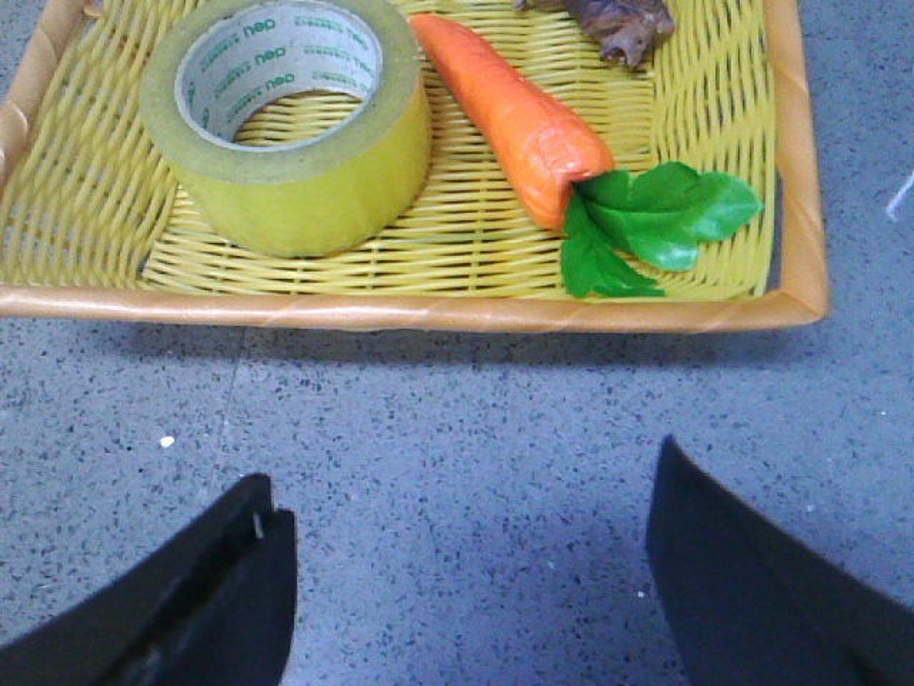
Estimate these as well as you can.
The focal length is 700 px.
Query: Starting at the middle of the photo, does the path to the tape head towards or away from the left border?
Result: towards
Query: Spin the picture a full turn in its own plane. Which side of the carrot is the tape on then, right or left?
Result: left
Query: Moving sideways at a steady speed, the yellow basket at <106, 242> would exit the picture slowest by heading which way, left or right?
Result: right
